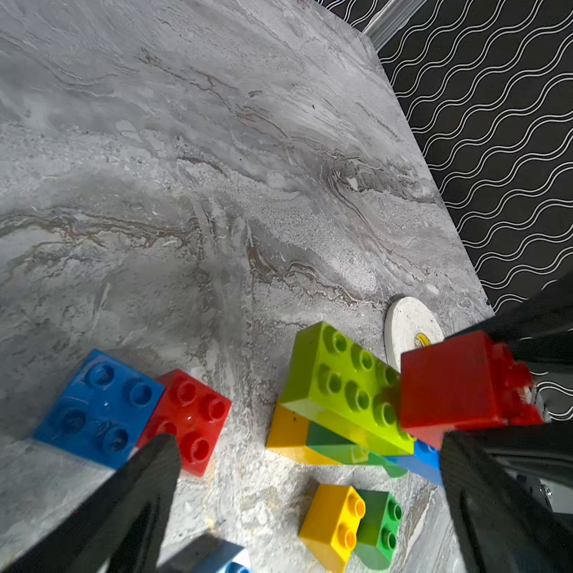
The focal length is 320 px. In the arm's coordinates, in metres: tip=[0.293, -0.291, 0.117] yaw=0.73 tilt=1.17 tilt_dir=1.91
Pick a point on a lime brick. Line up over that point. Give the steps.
Lime brick: at (340, 387)
Spot straight below the gripper: (210, 462)
Gap right in the picture ≈ 0.027 m
Gap up in the picture ≈ 0.024 m
Picture right, in the arm's axes = (cos(yaw), sin(yaw)) = (cos(0.73), sin(0.73)) = (0.745, 0.667)
Picture up, in the arm's axes = (-sin(yaw), cos(yaw)) = (-0.667, 0.745)
Move = gap right × picture right + gap up × picture up = 0.027 × (0.745, 0.667) + 0.024 × (-0.667, 0.745) = (0.004, 0.036) m
New position = tip + move = (0.293, -0.291) + (0.004, 0.036) = (0.297, -0.255) m
Length of the move = √(0.004² + 0.036²) = 0.036 m
Already lined up (within 0.02 m)? 0.036 ≥ 0.02, so no
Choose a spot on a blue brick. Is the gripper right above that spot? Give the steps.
Blue brick: at (101, 410)
Spot straight below the gripper: (210, 462)
Gap right in the picture ≈ -0.045 m
Gap up in the picture ≈ 0.015 m
Picture right, in the arm's axes = (cos(yaw), sin(yaw)) = (cos(0.73), sin(0.73)) = (0.745, 0.667)
Picture up, in the arm's axes = (-sin(yaw), cos(yaw)) = (-0.667, 0.745)
Move = gap right × picture right + gap up × picture up = -0.045 × (0.745, 0.667) + 0.015 × (-0.667, 0.745) = (-0.044, -0.019) m
New position = tip + move = (0.293, -0.291) + (-0.044, -0.019) = (0.249, -0.310) m
Length of the move = √((-0.044)² + (-0.019)²) = 0.048 m
Lined up (within 0.02 m)? 0.048 ≥ 0.02, so no
